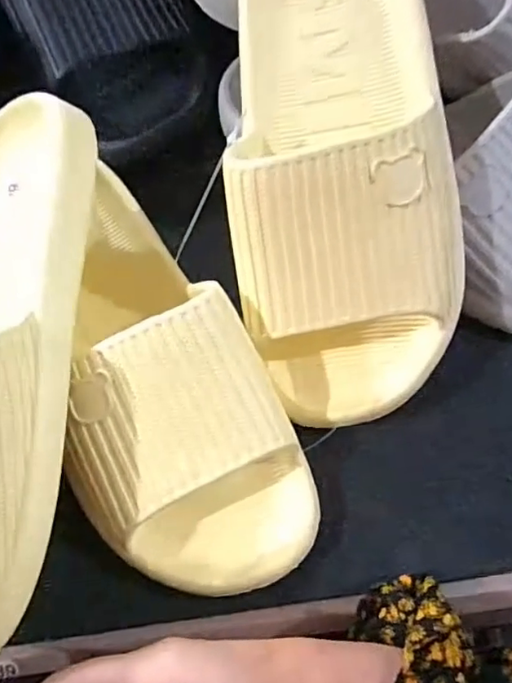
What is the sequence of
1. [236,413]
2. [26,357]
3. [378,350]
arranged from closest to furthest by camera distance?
[26,357]
[236,413]
[378,350]

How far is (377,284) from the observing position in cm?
25.9

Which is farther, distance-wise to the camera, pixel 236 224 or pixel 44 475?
pixel 236 224

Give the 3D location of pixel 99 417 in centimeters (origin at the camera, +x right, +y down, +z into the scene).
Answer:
(-6.7, 3.3, 23.9)

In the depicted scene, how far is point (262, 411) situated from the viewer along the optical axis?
0.251m

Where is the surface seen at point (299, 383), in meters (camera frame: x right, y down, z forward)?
(0.022, 0.022, 0.293)

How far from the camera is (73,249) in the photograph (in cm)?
24.5

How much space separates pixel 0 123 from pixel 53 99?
0.114ft

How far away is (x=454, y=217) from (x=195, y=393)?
0.143 meters

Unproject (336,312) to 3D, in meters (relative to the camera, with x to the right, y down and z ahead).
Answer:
(0.035, -0.012, 0.263)

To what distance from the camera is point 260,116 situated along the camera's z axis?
0.293 meters

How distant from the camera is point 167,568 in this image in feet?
0.809

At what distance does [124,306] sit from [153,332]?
2.92 inches

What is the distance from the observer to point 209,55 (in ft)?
1.178

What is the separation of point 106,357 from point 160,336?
24 mm

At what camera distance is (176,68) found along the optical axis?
1.171 feet

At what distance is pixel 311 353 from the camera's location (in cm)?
29.8

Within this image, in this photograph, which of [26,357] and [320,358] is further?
[320,358]

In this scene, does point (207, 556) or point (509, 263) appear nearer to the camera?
point (207, 556)

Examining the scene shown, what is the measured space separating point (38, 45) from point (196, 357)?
0.703ft

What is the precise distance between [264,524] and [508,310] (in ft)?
0.558

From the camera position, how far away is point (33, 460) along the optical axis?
0.213 m

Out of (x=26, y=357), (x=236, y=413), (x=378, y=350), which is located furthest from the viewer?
(x=378, y=350)
